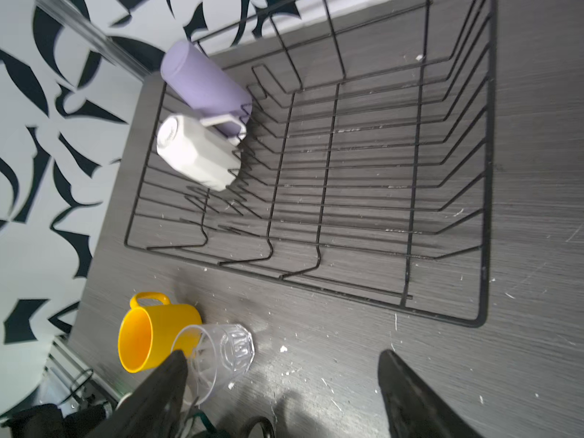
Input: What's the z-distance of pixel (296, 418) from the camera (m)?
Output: Somewhere near 0.313 m.
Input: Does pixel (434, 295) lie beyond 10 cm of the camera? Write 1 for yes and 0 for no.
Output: 1
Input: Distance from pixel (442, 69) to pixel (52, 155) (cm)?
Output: Roughly 79.7 cm.
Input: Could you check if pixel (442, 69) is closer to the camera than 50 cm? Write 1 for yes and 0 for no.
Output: 1
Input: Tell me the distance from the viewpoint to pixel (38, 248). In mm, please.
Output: That's 557 mm.
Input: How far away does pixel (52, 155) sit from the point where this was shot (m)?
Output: Pixel (52, 155) sits about 0.562 m away.
